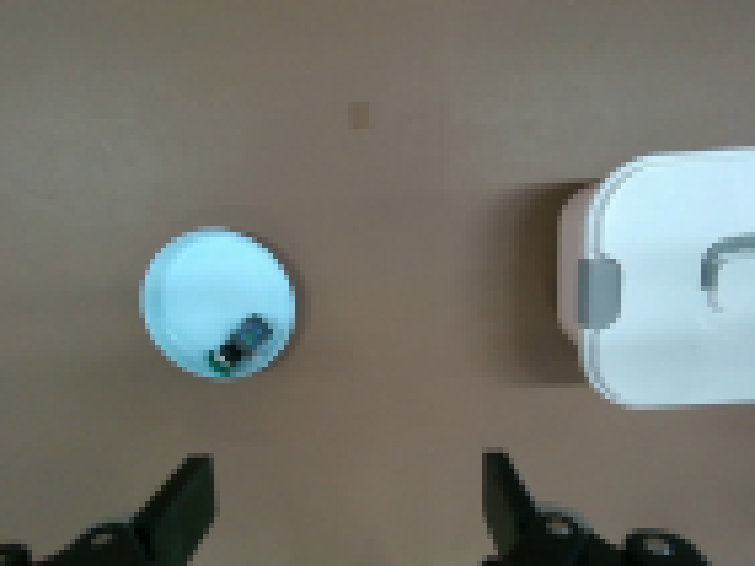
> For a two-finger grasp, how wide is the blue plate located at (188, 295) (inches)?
Roughly 7.3 inches.
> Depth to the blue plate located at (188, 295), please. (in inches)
Depth: 22.2 inches.
